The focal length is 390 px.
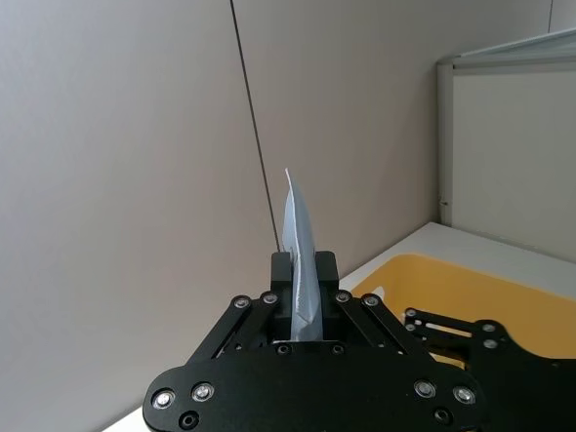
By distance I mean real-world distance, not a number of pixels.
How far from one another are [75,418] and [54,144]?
340 millimetres

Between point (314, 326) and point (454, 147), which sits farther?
point (454, 147)

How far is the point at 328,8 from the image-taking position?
0.555m

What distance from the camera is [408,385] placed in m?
0.104

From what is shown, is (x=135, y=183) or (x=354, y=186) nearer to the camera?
(x=135, y=183)

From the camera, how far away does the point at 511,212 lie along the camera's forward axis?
0.734 meters

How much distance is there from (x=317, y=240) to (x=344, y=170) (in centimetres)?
13.1

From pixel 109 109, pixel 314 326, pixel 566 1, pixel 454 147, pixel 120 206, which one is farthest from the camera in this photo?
pixel 566 1

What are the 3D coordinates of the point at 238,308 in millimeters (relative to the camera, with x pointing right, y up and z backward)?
(-19, -35, -145)

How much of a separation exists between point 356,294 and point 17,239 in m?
0.405

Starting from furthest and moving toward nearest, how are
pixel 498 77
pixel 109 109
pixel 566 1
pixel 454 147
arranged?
1. pixel 566 1
2. pixel 454 147
3. pixel 498 77
4. pixel 109 109

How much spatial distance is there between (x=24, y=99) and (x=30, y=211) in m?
0.110

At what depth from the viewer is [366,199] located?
2.388 ft

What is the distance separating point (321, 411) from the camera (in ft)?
0.319

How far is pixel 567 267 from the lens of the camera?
671mm

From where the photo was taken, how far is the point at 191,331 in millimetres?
557

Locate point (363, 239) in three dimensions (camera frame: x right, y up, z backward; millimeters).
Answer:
(149, -46, -755)

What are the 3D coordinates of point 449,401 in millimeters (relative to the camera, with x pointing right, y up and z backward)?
(42, -48, -99)

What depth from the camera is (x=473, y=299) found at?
528mm

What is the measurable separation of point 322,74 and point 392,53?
6.62 inches

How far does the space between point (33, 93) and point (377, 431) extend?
1.373ft

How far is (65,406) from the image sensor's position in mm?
465

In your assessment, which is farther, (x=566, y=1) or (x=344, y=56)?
(x=566, y=1)
